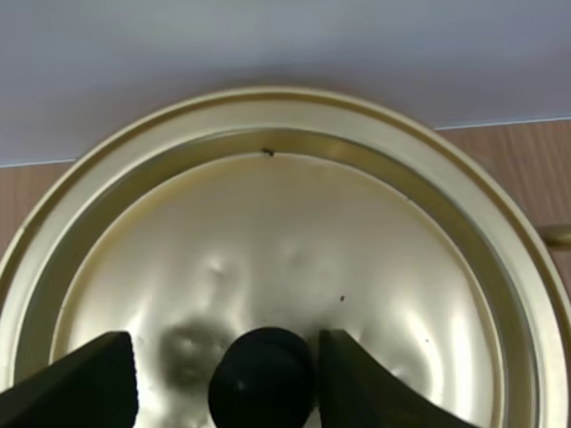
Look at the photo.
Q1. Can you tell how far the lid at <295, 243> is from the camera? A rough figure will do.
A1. ~14cm

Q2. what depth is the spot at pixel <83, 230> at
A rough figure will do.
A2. ~14cm

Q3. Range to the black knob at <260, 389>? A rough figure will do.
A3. ~11cm

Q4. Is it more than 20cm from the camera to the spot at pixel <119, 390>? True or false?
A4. false

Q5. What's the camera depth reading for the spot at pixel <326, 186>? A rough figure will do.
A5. ~14cm

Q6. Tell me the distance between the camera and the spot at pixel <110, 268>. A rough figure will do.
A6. ~14cm

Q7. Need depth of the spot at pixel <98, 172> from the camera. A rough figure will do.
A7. ~15cm

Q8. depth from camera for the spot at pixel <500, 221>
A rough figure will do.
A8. ~13cm

